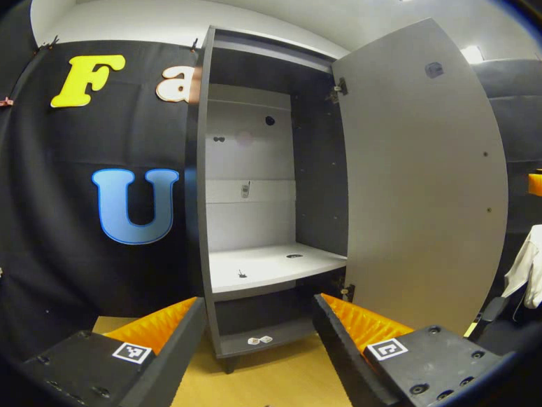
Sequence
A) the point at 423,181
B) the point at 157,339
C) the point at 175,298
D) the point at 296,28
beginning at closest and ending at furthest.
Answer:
the point at 157,339 < the point at 423,181 < the point at 175,298 < the point at 296,28

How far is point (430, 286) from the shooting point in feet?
1.054

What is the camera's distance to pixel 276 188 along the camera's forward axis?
76.4 centimetres

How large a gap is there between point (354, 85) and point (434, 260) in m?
0.493

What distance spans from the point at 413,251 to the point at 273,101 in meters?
0.715

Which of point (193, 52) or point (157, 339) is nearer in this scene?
point (157, 339)

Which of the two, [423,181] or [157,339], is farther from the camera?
[423,181]

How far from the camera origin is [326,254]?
0.599 meters

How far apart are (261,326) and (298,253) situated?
26.2 cm

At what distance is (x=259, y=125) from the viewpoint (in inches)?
29.05

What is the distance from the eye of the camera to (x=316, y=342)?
22.83 inches

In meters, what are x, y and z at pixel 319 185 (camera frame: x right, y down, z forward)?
(0.147, -0.062, 0.666)

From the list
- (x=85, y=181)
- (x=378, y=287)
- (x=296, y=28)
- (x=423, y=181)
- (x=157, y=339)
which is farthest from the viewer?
(x=296, y=28)

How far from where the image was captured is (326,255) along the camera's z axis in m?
0.591

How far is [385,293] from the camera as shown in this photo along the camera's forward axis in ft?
1.372

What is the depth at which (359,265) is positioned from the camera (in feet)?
1.657

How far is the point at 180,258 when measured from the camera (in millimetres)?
767

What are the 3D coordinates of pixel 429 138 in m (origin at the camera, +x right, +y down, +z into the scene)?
(0.299, -0.131, 0.324)

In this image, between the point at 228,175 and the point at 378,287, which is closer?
the point at 378,287

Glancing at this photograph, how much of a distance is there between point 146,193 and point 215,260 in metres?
0.386

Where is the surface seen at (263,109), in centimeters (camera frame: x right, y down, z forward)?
(-2.3, -38.2, 74.1)

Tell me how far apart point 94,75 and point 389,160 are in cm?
108.8

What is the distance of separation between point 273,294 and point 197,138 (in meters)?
0.626
